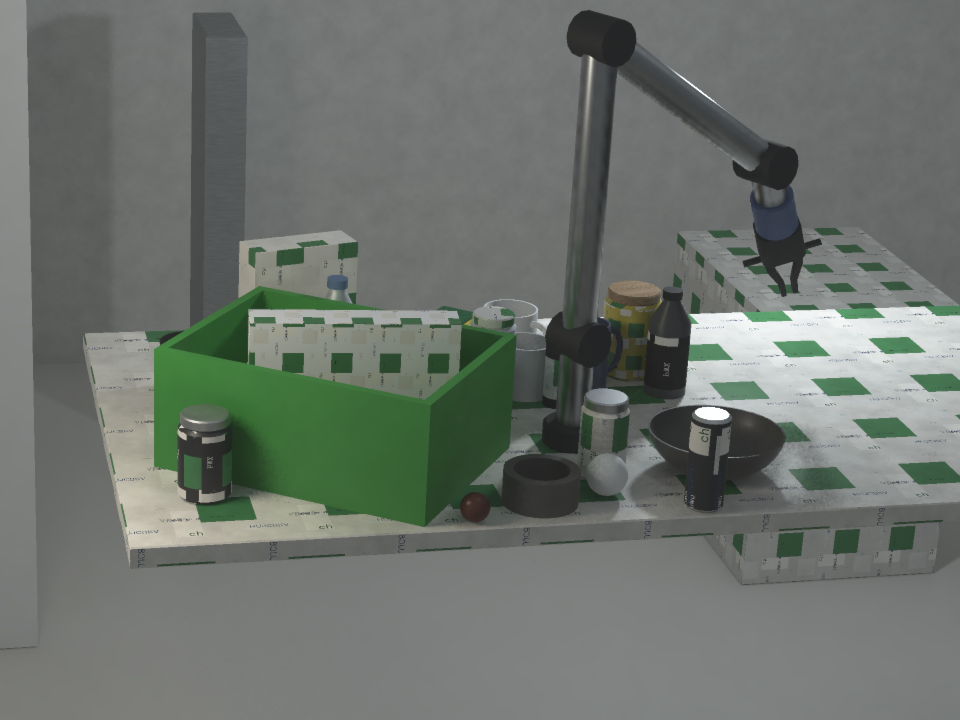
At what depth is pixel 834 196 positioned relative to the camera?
6.015 meters

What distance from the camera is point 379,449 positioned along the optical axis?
286.2cm

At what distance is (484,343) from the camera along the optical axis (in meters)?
3.082

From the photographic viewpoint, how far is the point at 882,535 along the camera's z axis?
15.519 ft

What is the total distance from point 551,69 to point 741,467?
2841 mm

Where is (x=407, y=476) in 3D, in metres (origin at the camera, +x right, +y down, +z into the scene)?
(-0.093, 0.150, 2.858)

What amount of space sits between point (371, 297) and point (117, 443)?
276.4 cm

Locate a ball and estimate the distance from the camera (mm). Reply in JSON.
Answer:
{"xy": [475, 507], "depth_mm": 2871}

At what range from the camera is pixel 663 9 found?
18.748ft

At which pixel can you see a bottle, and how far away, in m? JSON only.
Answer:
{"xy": [668, 348], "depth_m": 3.312}

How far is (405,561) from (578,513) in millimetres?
1814

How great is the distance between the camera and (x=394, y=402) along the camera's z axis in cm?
283.1

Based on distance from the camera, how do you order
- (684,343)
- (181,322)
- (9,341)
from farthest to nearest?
(181,322) → (9,341) → (684,343)

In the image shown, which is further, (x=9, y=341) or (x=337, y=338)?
(x=9, y=341)

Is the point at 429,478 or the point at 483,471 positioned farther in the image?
the point at 483,471

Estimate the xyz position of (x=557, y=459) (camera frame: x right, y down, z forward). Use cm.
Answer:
(10.4, 13.4, 298.2)

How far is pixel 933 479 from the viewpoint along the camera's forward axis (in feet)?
10.201

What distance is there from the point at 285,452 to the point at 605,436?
43.4cm

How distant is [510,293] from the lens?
5901 millimetres
